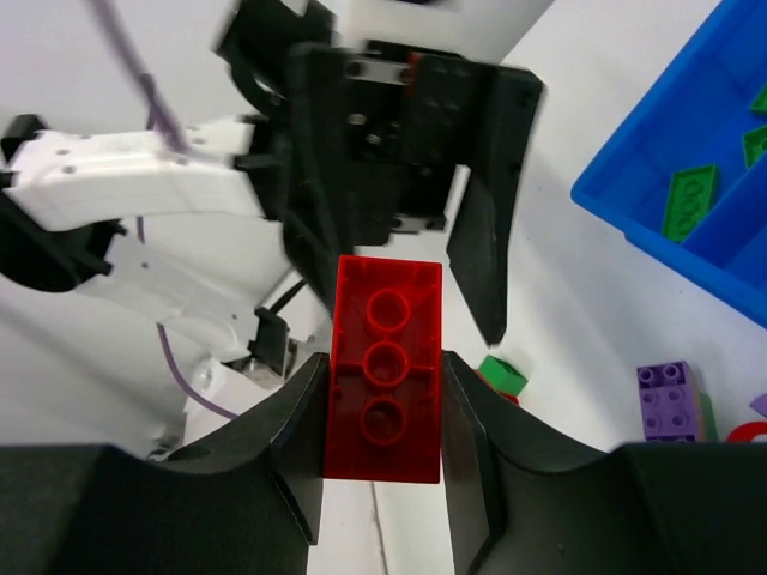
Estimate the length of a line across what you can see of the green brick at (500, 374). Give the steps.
Real size ≈ 4.3 cm
Edge pixels: (482, 362), (521, 389)
Size in pixels = √((521 - 482)² + (389 - 362)²) = 47 px
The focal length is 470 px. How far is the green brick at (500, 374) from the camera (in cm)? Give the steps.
Depth = focal length × real size / size in pixels = 470 × 4.3 / 47 = 43.0 cm
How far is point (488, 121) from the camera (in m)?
0.217
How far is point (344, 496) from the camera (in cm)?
57.0
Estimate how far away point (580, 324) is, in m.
0.415
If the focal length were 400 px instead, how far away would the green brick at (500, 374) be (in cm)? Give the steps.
Depth = focal length × real size / size in pixels = 400 × 4.3 / 47 = 36.6 cm
